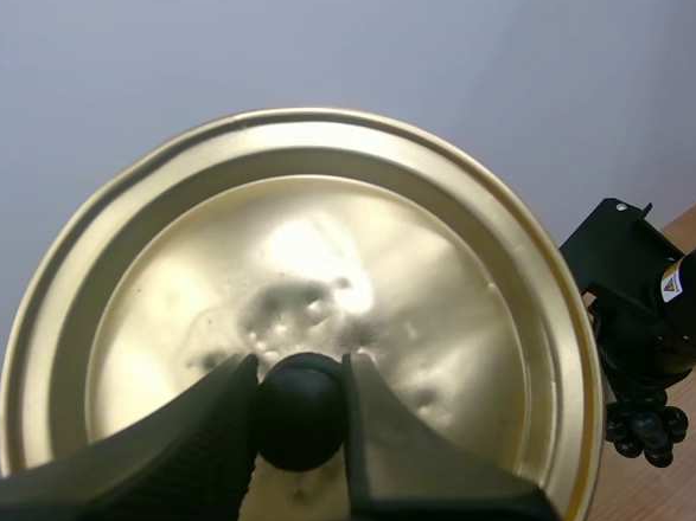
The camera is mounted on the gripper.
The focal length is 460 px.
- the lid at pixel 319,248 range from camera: 0.15 m.
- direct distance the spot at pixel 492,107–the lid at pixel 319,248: 0.38 m.
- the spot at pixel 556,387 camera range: 0.14 m.
